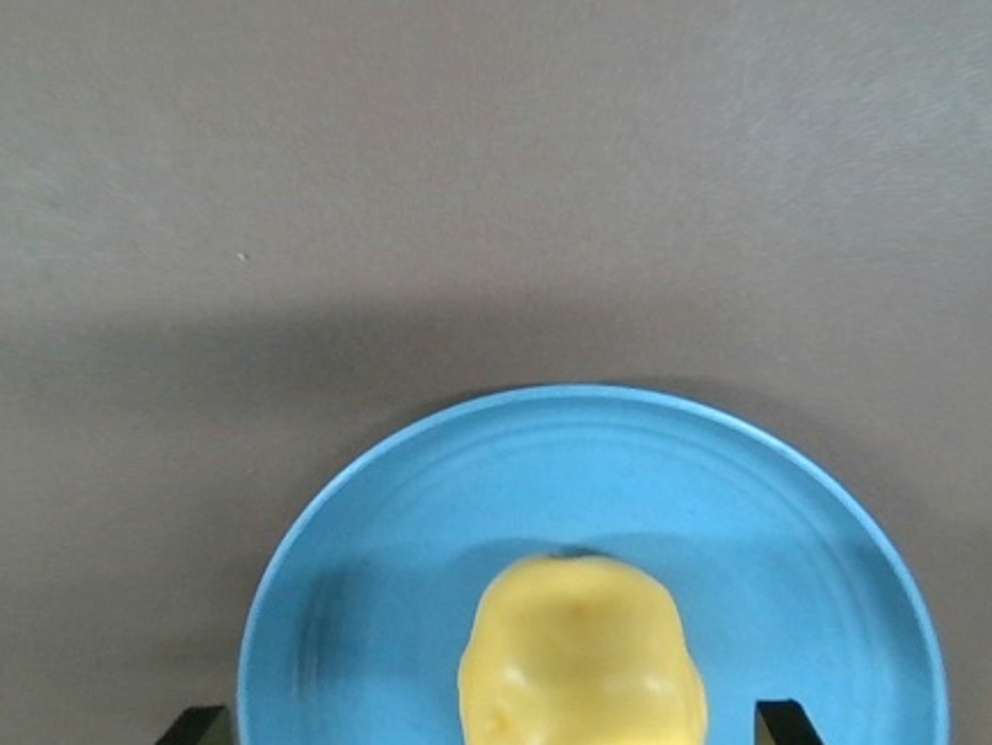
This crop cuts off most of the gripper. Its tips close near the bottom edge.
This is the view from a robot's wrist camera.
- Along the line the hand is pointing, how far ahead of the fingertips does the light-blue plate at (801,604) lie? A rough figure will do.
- 76 mm
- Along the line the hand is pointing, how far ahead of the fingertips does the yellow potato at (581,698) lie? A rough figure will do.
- 36 mm
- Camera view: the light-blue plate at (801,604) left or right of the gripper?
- Right
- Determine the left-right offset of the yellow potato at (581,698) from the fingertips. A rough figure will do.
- 17 mm right
